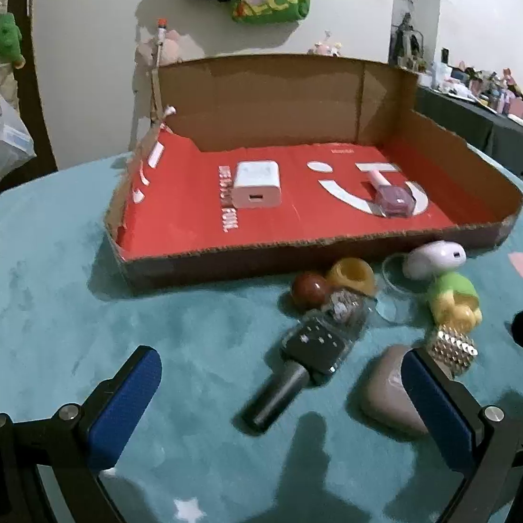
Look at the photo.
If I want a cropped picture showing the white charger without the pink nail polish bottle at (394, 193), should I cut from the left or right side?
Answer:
right
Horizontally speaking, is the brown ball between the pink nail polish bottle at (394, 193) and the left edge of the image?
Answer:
yes
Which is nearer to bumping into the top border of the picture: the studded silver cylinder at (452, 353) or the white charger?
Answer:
the white charger
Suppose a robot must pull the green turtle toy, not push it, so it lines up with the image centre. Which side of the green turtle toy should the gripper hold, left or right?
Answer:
left
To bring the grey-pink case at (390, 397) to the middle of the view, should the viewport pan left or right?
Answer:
right
